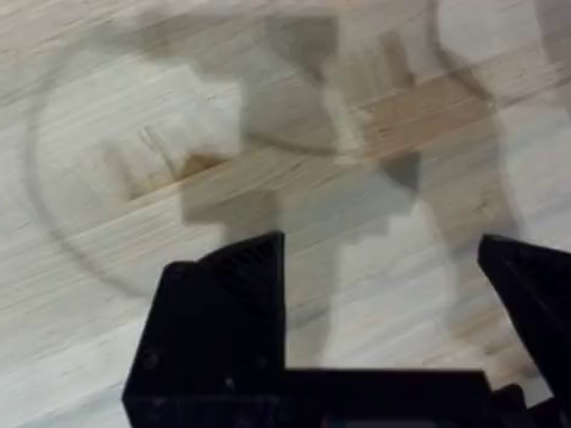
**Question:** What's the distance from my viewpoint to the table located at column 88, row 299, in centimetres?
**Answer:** Roughly 34.3 cm.

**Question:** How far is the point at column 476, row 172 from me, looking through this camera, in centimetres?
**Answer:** That's 37.7 cm.

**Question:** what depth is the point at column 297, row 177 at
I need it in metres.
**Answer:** Somewhere near 0.350 m.

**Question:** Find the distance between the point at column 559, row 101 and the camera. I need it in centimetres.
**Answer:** I'd say 37.5 cm.

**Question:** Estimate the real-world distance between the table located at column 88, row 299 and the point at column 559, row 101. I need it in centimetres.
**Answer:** Roughly 42.7 cm.

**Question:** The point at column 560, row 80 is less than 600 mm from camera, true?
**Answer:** Yep

